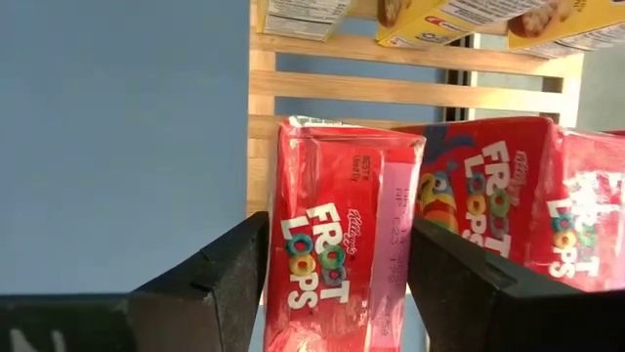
The red box at (x=337, y=159) — how much sideways and how much up or down to line up, in cm? Answer in JSON. Use signs: + is right and up.
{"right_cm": -0.3, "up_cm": 2.9}

The yellow cereal box at (x=300, y=19) — how much sideways and how much up or down to line up, in cm? Answer in JSON. Use signs: + is right and up.
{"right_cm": -1.5, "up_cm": 7.4}

how far in front of the tool tip is the yellow cereal box at (x=300, y=19), along the approach
I need it in cm. Answer in JSON.
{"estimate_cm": 9.0}

